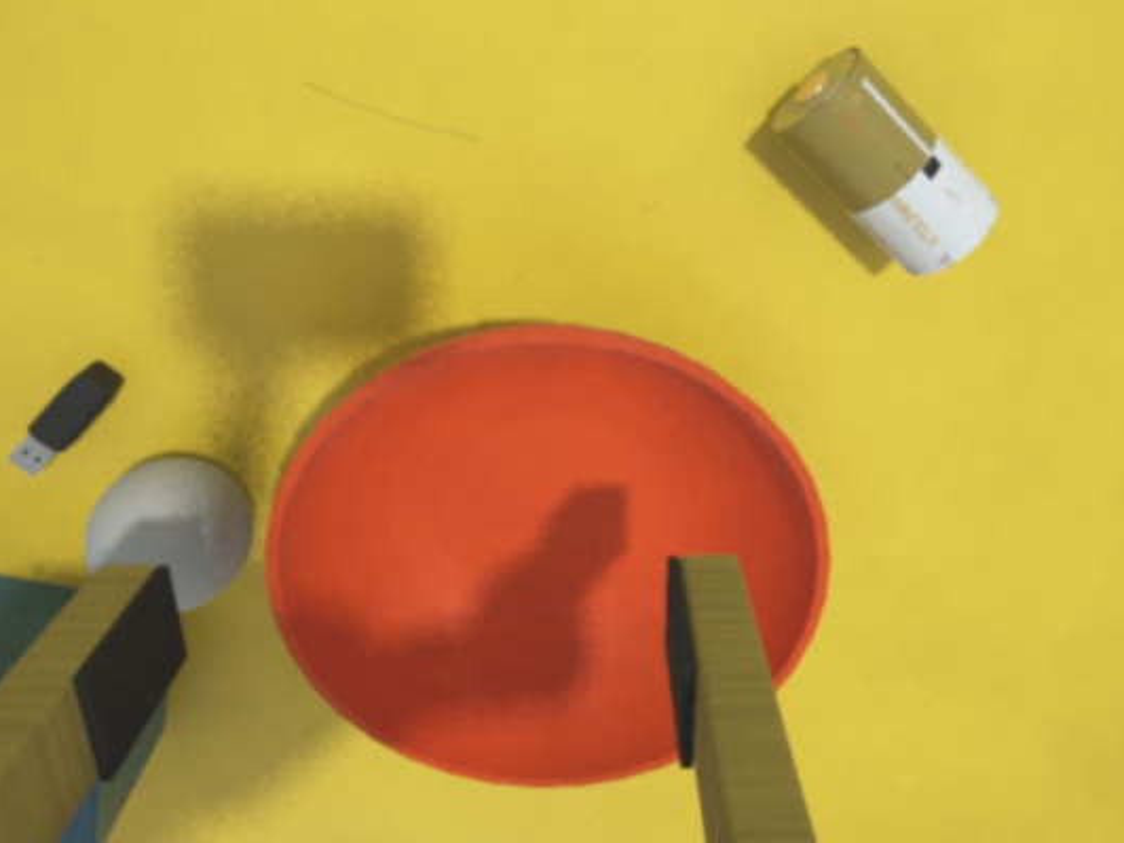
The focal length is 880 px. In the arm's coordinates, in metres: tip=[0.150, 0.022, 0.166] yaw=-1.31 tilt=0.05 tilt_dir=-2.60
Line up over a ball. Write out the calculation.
Ball: pixel (174, 527)
Where the gripper would land: (460, 441)
Error right in the image ≈ -0.067 m
Error up in the image ≈ -0.005 m
Image right, in the arm's axes = (cos(yaw), sin(yaw)) = (cos(-1.31), sin(-1.31)) = (0.258, -0.966)
Image up, in the arm's axes = (-sin(yaw), cos(yaw)) = (0.966, 0.258)
Move = error right · image right + error up · image up = -0.067 · (0.258, -0.966) + (-0.005) · (0.966, 0.258) = (-0.022, 0.063) m
Target = tip + move = (0.150, 0.022) + (-0.022, 0.063) = (0.128, 0.085) m
Length of the move = √((-0.022)² + 0.063²) = 0.067 m
Lined up before the move (within 0.02 m)? 0.067 ≥ 0.02, so no
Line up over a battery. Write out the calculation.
Battery: pixel (884, 163)
Where the gripper would land: (460, 441)
Error right in the image ≈ 0.100 m
Error up in the image ≈ 0.080 m
Image right, in the arm's axes = (cos(yaw), sin(yaw)) = (cos(-1.31), sin(-1.31)) = (0.258, -0.966)
Image up, in the arm's axes = (-sin(yaw), cos(yaw)) = (0.966, 0.258)
Move = error right · image right + error up · image up = 0.100 · (0.258, -0.966) + 0.080 · (0.966, 0.258) = (0.103, -0.076) m
Target = tip + move = (0.150, 0.022) + (0.103, -0.076) = (0.253, -0.054) m
Length of the move = √(0.103² + (-0.076)²) = 0.128 m
Lined up before the move (within 0.02 m)? 0.128 ≥ 0.02, so no
